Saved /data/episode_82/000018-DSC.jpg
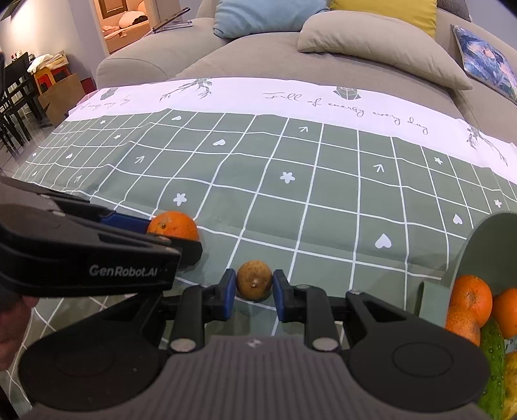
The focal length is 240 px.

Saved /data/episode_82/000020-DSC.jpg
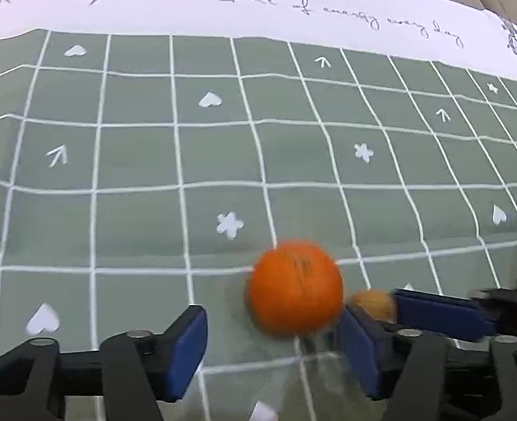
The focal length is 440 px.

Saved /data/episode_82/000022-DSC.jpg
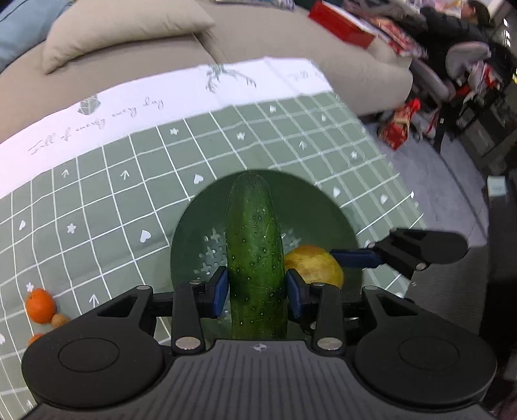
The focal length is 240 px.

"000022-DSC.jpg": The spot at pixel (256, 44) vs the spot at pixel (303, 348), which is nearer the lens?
The spot at pixel (303, 348) is closer to the camera.
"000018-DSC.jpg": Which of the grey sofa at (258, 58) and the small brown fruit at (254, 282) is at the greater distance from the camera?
That's the grey sofa.
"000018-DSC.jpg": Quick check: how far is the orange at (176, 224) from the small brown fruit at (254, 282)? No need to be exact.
Approximately 3 inches.
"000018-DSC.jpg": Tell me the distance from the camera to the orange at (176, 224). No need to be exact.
7 inches from the camera.
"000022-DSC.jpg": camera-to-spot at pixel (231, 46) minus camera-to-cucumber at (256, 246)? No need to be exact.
That's about 15 inches.
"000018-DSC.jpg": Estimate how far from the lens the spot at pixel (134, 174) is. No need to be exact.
10 inches or so.
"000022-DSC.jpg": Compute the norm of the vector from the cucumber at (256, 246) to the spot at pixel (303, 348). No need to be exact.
About 3 inches.
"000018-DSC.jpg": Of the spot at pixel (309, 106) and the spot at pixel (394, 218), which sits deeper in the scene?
The spot at pixel (309, 106).
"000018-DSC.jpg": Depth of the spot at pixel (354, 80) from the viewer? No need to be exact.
That's 16 inches.
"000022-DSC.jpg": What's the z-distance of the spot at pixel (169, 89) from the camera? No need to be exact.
Looks like 15 inches.
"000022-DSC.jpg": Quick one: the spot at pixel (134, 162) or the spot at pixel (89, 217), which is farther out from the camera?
Probably the spot at pixel (134, 162).
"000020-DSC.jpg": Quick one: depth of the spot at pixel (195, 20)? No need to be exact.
13 inches from the camera.
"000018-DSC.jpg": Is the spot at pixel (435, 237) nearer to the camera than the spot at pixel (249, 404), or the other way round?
The spot at pixel (249, 404), it seems.
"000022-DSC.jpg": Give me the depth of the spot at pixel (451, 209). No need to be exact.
Around 44 inches.
